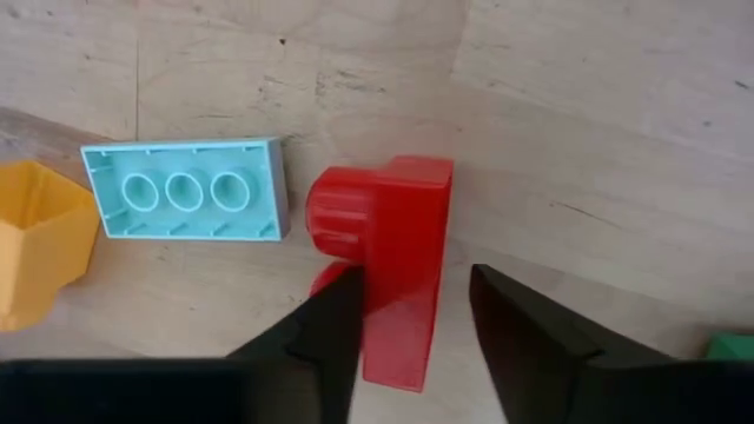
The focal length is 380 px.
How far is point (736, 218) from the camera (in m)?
0.11
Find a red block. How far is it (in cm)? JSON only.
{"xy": [395, 265], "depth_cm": 9.4}
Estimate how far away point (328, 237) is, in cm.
9.9
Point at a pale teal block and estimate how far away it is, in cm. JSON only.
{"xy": [184, 190], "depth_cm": 11.9}
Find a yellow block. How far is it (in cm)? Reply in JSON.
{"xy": [41, 240], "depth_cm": 11.9}
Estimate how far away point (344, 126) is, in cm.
11.6
